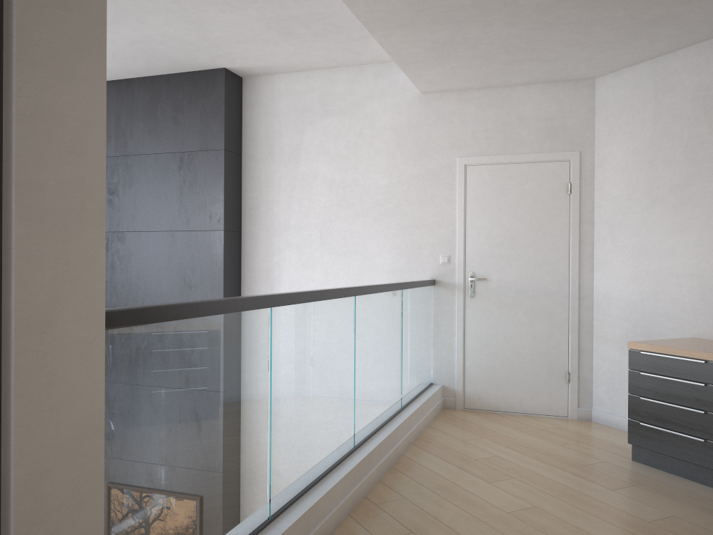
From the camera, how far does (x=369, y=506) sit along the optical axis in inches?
122

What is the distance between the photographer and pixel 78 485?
1.36m

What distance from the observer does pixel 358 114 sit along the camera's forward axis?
5514 millimetres

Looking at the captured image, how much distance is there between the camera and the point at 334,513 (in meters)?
2.82

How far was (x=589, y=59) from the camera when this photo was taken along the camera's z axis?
442 cm

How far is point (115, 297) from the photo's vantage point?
599cm

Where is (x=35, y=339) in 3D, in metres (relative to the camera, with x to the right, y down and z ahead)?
(-0.65, 0.15, 1.25)

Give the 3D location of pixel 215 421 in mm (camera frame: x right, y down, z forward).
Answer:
(-471, 513, 2062)

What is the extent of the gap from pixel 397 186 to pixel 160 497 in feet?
13.0

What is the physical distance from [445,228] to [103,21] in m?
4.07

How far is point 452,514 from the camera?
3021mm

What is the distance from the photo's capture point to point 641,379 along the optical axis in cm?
377

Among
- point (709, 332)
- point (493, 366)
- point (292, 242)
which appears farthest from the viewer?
point (292, 242)

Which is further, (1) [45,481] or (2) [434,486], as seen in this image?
(2) [434,486]

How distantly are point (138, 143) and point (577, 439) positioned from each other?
463 cm

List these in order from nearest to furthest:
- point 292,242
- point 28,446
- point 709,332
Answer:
point 28,446 → point 709,332 → point 292,242

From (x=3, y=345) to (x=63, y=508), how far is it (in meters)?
0.39

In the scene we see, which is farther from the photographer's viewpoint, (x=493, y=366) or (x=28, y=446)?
(x=493, y=366)

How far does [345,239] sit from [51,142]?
14.1 ft

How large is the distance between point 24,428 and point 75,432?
0.14 m

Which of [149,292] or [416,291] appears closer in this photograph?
[416,291]

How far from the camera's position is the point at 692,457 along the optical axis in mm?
3469

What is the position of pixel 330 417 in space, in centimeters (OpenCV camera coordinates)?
(-13, 74, 305)
